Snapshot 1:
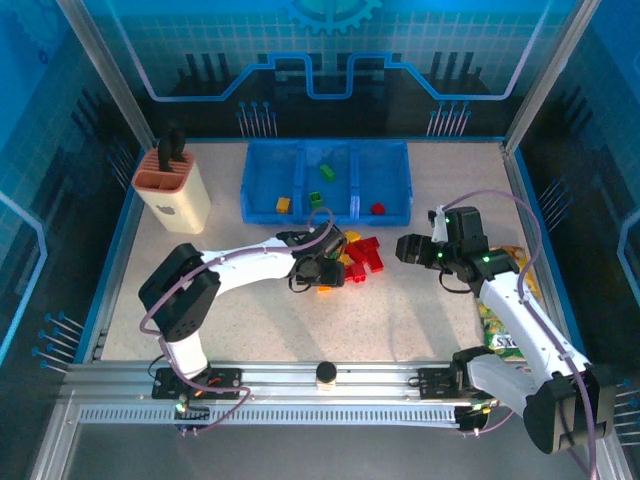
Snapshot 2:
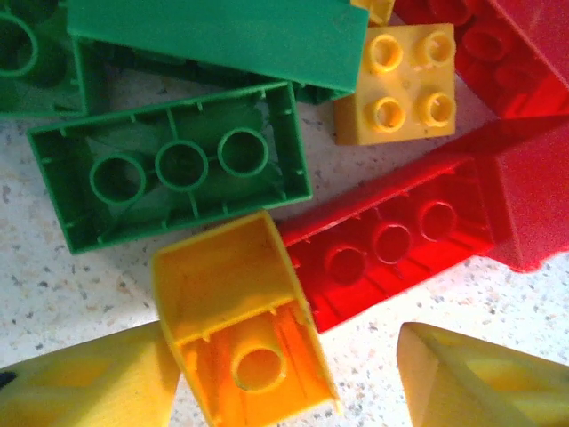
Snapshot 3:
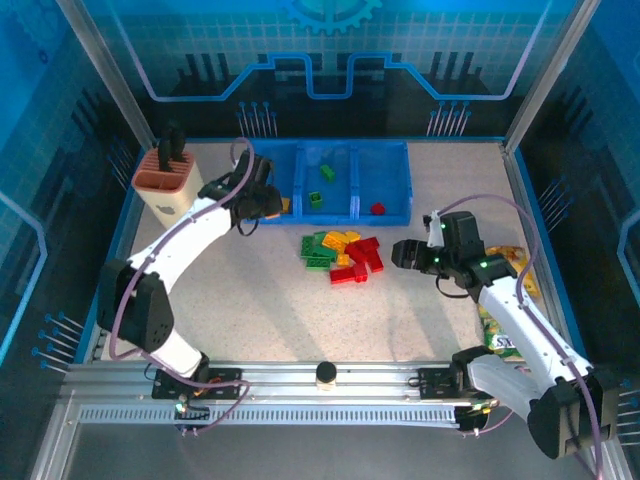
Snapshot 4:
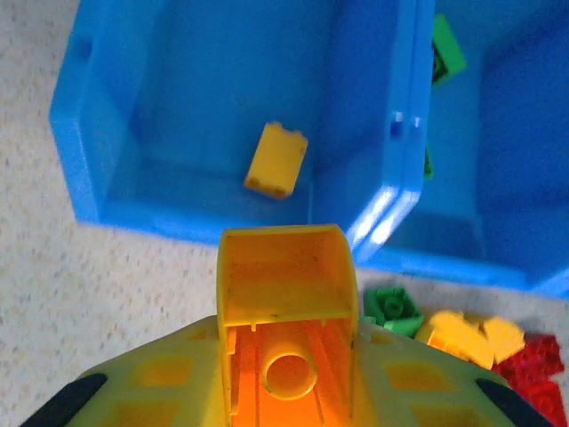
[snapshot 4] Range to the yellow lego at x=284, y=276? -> around 0.09 metres
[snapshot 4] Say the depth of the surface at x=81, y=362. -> around 0.22 metres
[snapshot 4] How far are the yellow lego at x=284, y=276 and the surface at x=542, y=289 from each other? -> around 0.23 metres
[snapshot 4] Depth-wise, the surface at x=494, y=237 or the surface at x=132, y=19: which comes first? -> the surface at x=132, y=19
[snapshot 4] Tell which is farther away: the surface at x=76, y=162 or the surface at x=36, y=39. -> the surface at x=36, y=39
